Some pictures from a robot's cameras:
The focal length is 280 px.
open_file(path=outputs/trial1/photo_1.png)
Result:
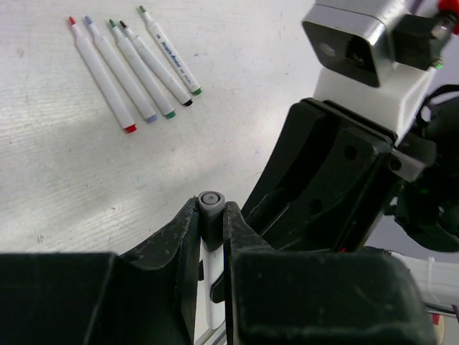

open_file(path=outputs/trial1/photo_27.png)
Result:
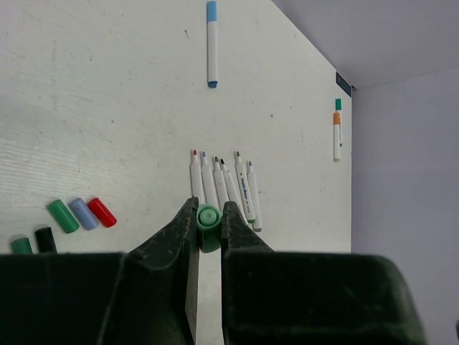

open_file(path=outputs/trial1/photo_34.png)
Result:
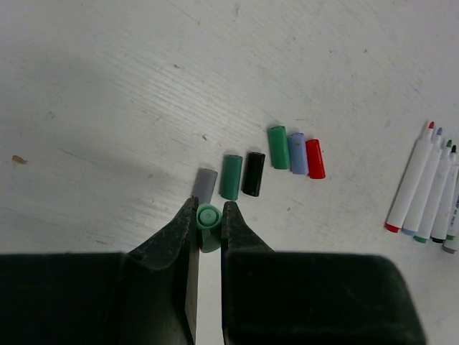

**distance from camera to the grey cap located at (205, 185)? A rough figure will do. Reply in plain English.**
About 20 centimeters from the camera.

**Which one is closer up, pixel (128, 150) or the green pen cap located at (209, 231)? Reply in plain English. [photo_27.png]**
The green pen cap located at (209, 231) is closer.

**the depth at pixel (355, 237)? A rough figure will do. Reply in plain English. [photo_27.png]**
Approximately 78 centimeters.

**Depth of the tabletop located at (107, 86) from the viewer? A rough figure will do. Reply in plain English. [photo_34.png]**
It's 16 centimeters away.

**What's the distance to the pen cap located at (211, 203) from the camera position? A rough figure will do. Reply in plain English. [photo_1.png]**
It's 13 centimeters away.

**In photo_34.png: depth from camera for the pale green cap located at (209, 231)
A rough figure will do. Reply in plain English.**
Depth: 12 centimeters.

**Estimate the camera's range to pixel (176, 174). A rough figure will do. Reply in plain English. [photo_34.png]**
It's about 19 centimeters away.

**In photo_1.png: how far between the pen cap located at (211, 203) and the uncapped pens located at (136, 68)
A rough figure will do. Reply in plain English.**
Around 22 centimeters.

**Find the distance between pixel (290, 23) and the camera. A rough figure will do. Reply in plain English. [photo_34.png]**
Around 19 centimeters.

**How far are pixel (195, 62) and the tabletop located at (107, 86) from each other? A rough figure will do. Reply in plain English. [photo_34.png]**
~5 centimeters

